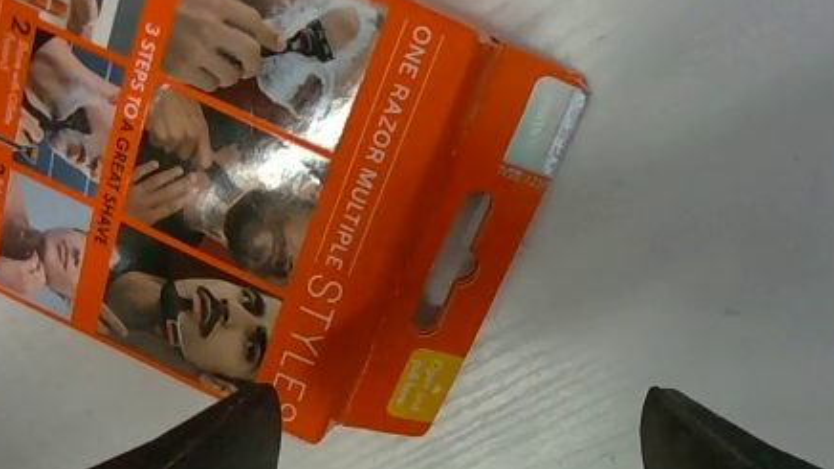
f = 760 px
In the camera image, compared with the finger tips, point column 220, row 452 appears lower.
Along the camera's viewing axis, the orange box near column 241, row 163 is 15.3 centimetres out.
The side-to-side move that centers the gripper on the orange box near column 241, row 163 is 4.2 centimetres left.
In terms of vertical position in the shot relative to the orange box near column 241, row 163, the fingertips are further down.
